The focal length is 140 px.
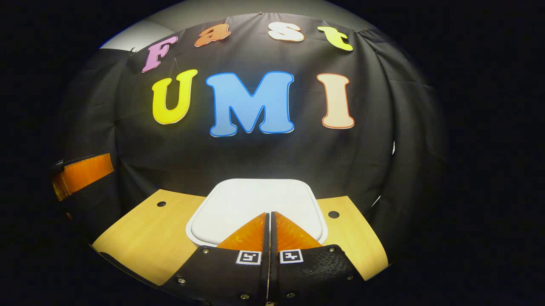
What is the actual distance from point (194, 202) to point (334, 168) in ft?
2.316

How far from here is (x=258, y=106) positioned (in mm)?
482

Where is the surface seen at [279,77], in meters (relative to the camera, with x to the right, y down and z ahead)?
(0.040, -0.349, 0.454)

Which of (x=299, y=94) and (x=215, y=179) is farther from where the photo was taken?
(x=215, y=179)

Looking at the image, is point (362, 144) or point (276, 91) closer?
point (276, 91)

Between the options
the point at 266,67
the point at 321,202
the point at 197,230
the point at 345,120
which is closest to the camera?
the point at 197,230

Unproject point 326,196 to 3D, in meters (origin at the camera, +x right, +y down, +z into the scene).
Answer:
(0.303, 0.241, 0.653)

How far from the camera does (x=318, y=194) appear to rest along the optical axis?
0.648 metres

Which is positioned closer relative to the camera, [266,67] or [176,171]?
[266,67]

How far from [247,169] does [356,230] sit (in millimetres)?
554

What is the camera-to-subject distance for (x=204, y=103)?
1.536 ft

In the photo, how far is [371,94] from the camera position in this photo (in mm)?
486

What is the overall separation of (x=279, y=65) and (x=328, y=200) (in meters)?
0.765

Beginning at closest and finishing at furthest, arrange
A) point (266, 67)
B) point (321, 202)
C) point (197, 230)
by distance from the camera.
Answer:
point (197, 230) → point (266, 67) → point (321, 202)

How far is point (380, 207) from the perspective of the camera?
1.898 feet

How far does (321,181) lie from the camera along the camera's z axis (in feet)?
2.037

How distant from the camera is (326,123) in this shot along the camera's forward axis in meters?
0.530

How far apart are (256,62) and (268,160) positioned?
47.5 cm

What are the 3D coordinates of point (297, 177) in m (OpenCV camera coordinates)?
(0.127, 0.109, 0.602)

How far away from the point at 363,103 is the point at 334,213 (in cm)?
61.8

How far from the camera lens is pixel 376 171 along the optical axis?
60.0 centimetres

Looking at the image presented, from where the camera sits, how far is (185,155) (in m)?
0.536

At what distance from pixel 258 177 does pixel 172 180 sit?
465 millimetres
